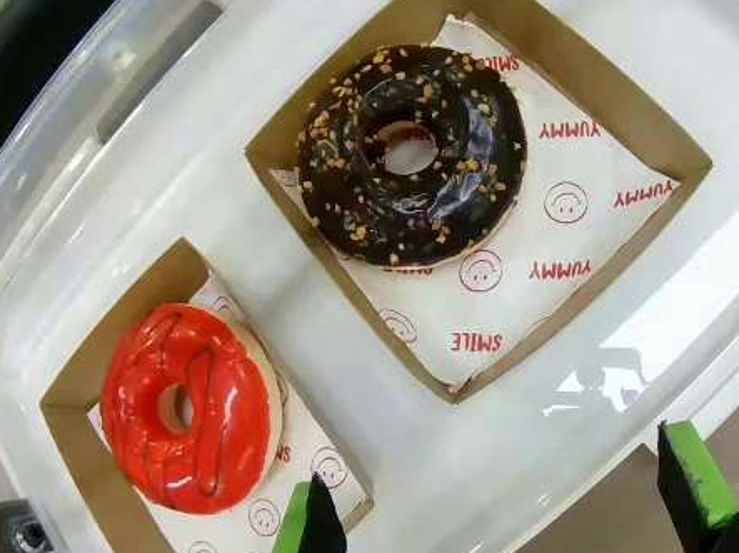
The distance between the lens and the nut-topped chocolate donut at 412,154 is 238 millimeters.
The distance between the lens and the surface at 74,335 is 310 millimeters.
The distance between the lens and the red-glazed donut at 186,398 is 261 millimeters.
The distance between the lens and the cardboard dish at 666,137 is 206 millimeters.
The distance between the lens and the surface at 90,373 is 286 millimeters.
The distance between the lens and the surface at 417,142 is 237 millimeters.
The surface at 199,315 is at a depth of 249 millimeters.
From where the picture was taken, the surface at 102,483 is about 274 millimeters away.
